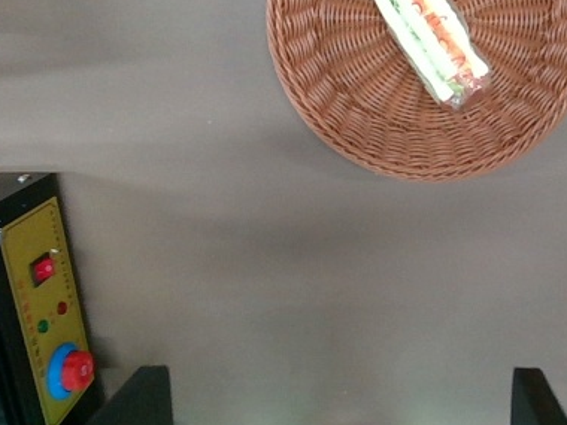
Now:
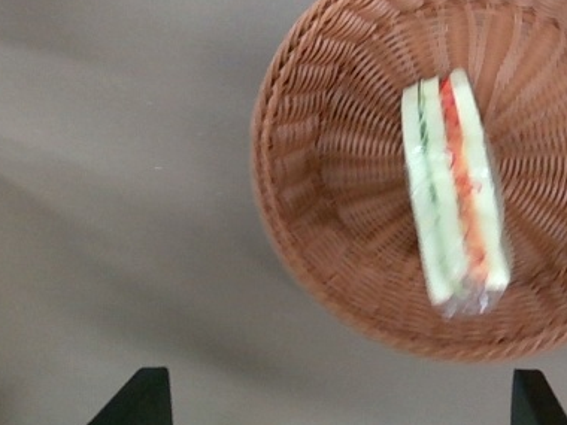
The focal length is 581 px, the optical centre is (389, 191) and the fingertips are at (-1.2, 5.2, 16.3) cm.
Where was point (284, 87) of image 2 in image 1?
[282, 9]
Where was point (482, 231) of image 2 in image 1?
[458, 43]
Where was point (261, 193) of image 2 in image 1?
[295, 96]
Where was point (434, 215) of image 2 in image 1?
[421, 47]
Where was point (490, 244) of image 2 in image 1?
[466, 49]
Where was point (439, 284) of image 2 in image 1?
[441, 88]
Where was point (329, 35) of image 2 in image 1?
out of view
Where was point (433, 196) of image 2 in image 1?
[415, 36]
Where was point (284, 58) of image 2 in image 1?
out of view
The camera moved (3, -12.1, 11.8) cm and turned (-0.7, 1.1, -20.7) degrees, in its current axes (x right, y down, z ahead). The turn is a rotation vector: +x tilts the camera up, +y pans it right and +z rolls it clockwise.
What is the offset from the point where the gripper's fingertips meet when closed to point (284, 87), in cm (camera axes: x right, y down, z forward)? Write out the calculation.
In image 1: (282, 9)
Lens distortion: small
Without the rotation = (282, 9) rotated by (0.7, -1.1, 20.7) degrees = (343, -27)
Shift in y = -27 − 87 = -114 px
Pixels from centre = -27 − 191 = -218 px
Depth = (focal length × move down − pixels from centre × move ahead) / shift = (581 × (-12.1) − (-218) × 11.8) / (-114) = (-7030.1 − (-2572.4)) / (-114) = -4457.7 / (-114) = 39.1 cm
Right of the camera = (x − centre x) × depth / focal length = (284 − 389) × 39.1 / 581 = -7.1 cm
Down from the camera = (y − centre y) × depth / focal length = (87 − 191) × 39.1 / 581 = -7.0 cm
Offset = (right, down, depth) − fingertips = (-7.1, -7.0, 39.1) − (-1.2, 5.2, 16.3) = (-5.9, -12.2, 22.8) cm
Between the fingers? no
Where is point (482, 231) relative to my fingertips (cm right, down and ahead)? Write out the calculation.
In image 1: (458, 43)
Lens distortion: small
Without the rotation = (458, 43) rotated by (0.7, -1.1, 20.7) degrees = (496, 68)
Shift in y = 68 − 231 = -163 px
Pixels from centre = 68 − 191 = -123 px
Depth = (focal length × move down − pixels from centre × move ahead) / shift = (581 × (-12.1) − (-123) × 11.8) / (-163) = (-7030.1 − (-1451.4)) / (-163) = -5578.7 / (-163) = 34.2 cm
Right of the camera = (x − centre x) × depth / focal length = (482 − 389) × 34.2 / 581 = 5.5 cm
Down from the camera = (y − centre y) × depth / focal length = (231 − 191) × 34.2 / 581 = 2.4 cm
Offset = (right, down, depth) − fingertips = (5.5, 2.4, 34.2) − (-1.2, 5.2, 16.3) = (6.7, -2.8, 17.9) cm
Between the fingers? no
